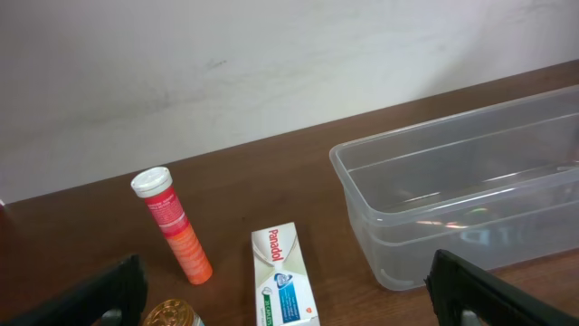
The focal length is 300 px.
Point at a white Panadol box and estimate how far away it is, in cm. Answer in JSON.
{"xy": [284, 297], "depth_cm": 25.6}
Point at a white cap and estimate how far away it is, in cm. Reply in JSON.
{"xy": [151, 181], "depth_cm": 25.3}
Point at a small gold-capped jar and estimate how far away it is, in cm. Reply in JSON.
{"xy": [172, 313], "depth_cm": 23.2}
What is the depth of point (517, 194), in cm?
21.0
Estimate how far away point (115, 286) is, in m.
0.079
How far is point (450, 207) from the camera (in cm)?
20.8
